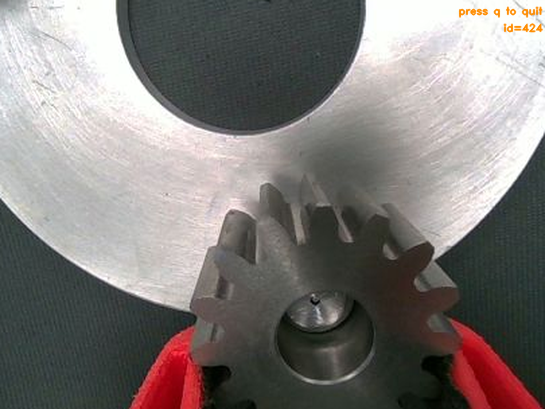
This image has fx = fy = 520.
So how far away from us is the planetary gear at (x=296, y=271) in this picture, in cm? 7.5
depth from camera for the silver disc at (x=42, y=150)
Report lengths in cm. 11.5
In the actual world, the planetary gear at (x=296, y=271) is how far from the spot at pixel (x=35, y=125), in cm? 7.2
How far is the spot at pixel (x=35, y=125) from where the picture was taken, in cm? 11.3
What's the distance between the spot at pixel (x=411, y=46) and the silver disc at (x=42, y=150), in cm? 8.2
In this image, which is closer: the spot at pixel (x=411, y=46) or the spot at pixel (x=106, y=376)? spot at pixel (x=411, y=46)
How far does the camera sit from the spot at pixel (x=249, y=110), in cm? 11.6
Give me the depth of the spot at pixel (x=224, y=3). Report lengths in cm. 11.1
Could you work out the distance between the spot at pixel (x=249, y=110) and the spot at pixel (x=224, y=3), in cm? 2.3
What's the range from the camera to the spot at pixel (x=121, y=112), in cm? 11.2
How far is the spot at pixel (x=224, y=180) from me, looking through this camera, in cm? 11.5
